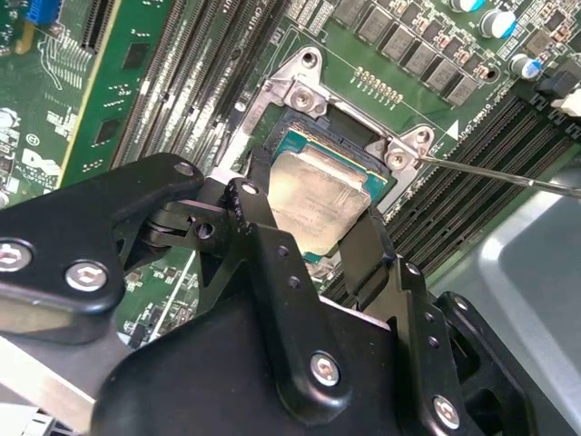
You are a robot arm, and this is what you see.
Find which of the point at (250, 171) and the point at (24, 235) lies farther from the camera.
point at (250, 171)
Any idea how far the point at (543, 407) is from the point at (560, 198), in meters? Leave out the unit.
0.107
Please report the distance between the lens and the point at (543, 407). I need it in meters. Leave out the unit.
0.086
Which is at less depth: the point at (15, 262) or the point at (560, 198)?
point at (15, 262)
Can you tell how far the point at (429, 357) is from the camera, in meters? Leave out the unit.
0.080
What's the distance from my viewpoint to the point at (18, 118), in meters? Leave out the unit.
0.146
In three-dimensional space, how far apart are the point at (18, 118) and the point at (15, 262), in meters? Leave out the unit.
0.122
